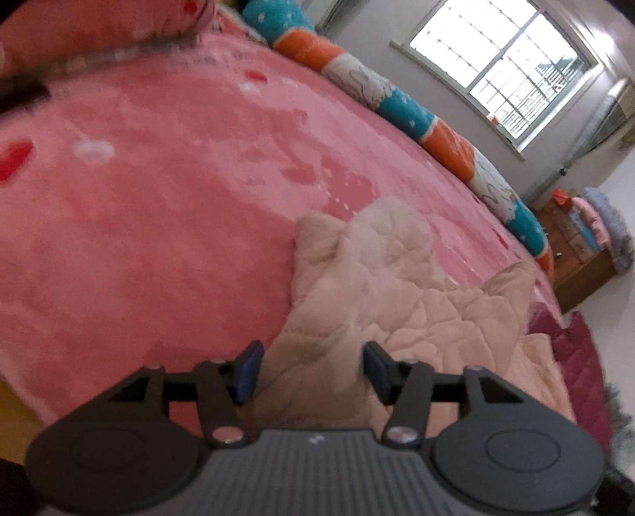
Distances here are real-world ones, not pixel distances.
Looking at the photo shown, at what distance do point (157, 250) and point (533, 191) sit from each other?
2845 mm

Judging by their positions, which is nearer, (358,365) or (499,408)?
(499,408)

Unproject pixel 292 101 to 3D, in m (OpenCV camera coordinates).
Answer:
(-0.049, -0.391, 0.563)

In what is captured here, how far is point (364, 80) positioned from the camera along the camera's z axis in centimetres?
89.1

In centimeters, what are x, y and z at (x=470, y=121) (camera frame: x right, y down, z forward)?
(126.3, -129.7, 193.6)

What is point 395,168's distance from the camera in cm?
61.3

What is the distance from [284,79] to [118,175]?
0.586 meters

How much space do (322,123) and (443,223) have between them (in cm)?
32.3

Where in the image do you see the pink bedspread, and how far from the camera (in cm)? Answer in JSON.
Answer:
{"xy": [159, 238], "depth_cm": 21.9}

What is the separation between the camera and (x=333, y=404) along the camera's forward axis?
0.121m

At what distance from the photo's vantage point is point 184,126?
333 mm

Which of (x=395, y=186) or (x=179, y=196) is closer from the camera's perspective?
(x=179, y=196)

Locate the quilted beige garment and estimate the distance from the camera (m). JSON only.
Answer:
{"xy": [397, 302], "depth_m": 0.181}

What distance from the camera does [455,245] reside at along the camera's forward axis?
53.5cm

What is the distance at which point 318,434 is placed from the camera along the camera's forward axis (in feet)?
0.209

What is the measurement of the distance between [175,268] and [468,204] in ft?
2.728

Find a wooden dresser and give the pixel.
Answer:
(575, 254)

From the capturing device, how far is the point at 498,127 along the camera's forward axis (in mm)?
1885

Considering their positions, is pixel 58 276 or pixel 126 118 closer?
pixel 58 276

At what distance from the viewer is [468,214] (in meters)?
0.719
